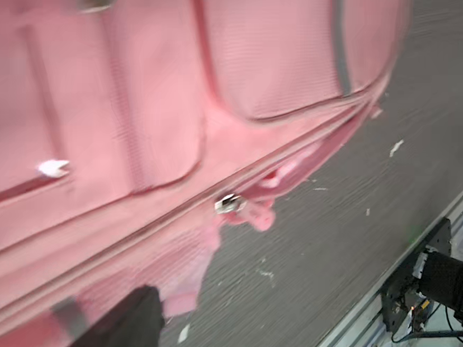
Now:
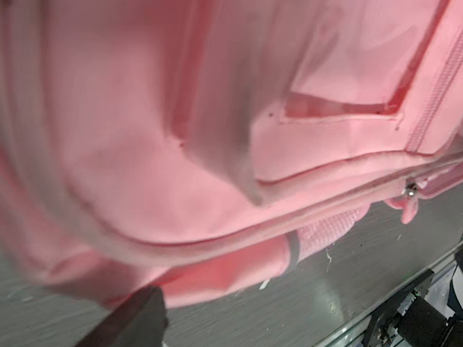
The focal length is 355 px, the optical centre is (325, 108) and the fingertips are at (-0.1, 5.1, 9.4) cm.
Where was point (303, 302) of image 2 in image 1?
[261, 324]
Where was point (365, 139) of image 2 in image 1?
[9, 227]
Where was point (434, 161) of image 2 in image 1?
[256, 161]
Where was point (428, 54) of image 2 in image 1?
[61, 102]
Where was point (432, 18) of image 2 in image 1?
[32, 71]
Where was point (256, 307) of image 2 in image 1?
out of view
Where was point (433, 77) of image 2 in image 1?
[100, 115]
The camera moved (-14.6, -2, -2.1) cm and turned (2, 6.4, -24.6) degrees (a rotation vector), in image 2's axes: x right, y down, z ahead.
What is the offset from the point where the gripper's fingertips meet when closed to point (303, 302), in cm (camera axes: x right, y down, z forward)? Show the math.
Match in image 1: (261, 324)
Lens distortion: small
Without the rotation = (261, 324) rotated by (-2, -6.4, 24.6) degrees = (125, 292)
Disparity in x = 125 - 303 = -178 px
Pixels from centre = 125 - 325 = -200 px
Depth = (focal length * move right - pixels from centre * move ahead) / disparity = (355 * (-14.6) - (-200) * (-2.1)) / (-178) = (-5183 - 420) / (-178) = -5603 / (-178) = 31.5 cm
Right of the camera ≈ -1.9 cm
Down from the camera ≈ 16.2 cm
From the fingertips = (right, down, depth) - fingertips = (-1.9, 16.2, 31.5) - (-0.1, 5.1, 9.4) = (-1.8, 11.1, 22.1) cm
Between the fingers? no
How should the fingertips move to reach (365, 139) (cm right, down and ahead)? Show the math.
Match in image 1: (9, 227)
Lens distortion: small
Without the rotation = (9, 227) rotated by (-2, -6.4, 24.6) degrees = (-100, 85)
Disparity in x = -100 - 365 = -465 px
Pixels from centre = -100 - 325 = -425 px
Depth = (focal length * move right - pixels from centre * move ahead) / disparity = (355 * (-14.6) - (-425) * (-2.1)) / (-465) = (-5183 - 892.5) / (-465) = -6075.5 / (-465) = 13.1 cm
Right of the camera = (x - centre x) * depth / focal length = (365 - 325) * 13.1 / 355 = 1.5 cm
Down from the camera = (y - centre y) * depth / focal length = (139 - 108) * 13.1 / 355 = 1.1 cm
From the fingertips = (right, down, depth) - fingertips = (1.5, 1.1, 13.1) - (-0.1, 5.1, 9.4) = (1.6, -4.0, 3.7) cm
Between the fingers? no
